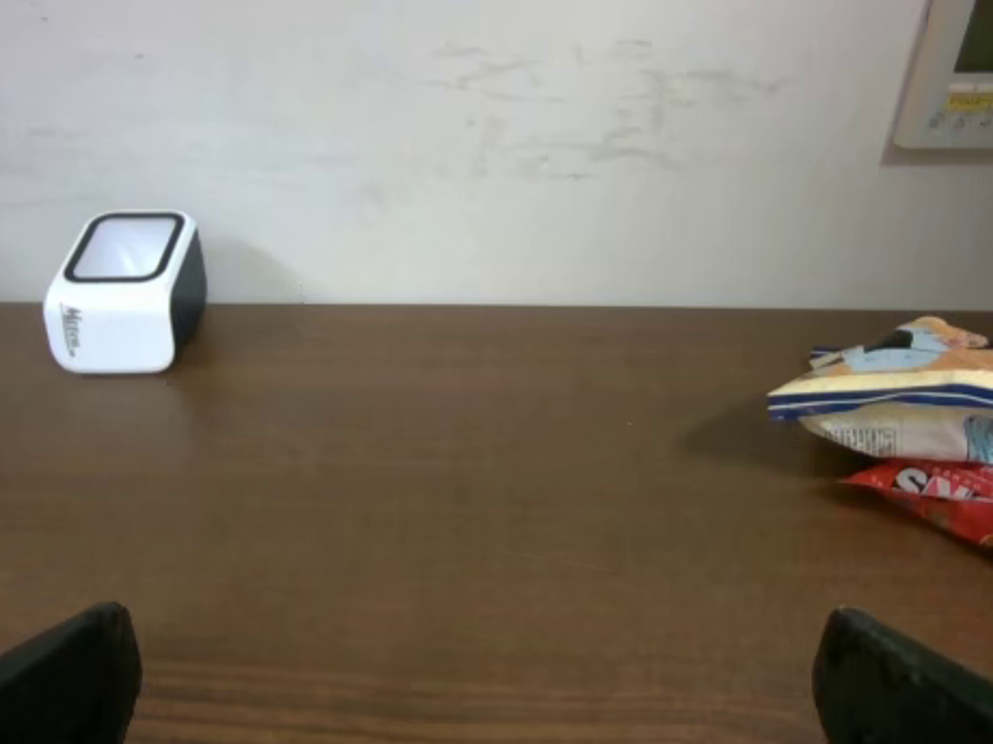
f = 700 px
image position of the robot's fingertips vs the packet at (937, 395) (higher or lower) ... lower
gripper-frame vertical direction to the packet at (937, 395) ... down
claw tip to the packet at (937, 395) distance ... 29 centimetres
